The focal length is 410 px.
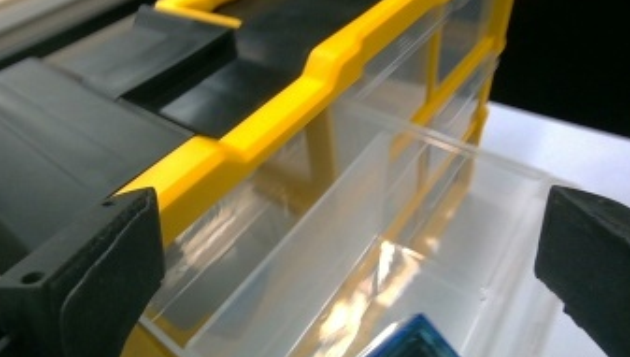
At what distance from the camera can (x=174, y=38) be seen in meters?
0.205

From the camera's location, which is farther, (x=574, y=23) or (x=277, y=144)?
(x=574, y=23)

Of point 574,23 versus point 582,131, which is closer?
point 582,131

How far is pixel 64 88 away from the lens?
17.8 centimetres

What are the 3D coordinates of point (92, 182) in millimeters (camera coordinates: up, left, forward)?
(-1, 72, 130)

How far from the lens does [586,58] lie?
2.133 feet

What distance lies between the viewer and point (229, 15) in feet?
0.835

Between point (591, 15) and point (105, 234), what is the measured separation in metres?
0.758

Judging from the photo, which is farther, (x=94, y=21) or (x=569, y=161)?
(x=94, y=21)

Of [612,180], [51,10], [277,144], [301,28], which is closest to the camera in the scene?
[277,144]

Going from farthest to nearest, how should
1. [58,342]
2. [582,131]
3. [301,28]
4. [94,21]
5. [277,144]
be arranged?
[94,21], [582,131], [301,28], [277,144], [58,342]

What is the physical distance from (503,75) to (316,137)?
2.128ft

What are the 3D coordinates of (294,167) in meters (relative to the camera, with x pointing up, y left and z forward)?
(0.006, 0.012, 0.237)

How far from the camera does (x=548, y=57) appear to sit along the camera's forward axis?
682 millimetres

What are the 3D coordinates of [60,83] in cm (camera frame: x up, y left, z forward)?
(4.4, 11.7, 18.2)

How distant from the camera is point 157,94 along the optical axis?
7.04 inches

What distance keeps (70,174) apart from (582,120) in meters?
0.786

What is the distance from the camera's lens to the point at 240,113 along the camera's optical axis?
0.533 feet

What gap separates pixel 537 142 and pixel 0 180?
1.996 feet

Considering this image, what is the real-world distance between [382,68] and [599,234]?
149 millimetres

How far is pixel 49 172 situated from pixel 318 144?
0.399ft

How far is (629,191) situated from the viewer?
0.500 metres

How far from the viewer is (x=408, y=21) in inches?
8.55
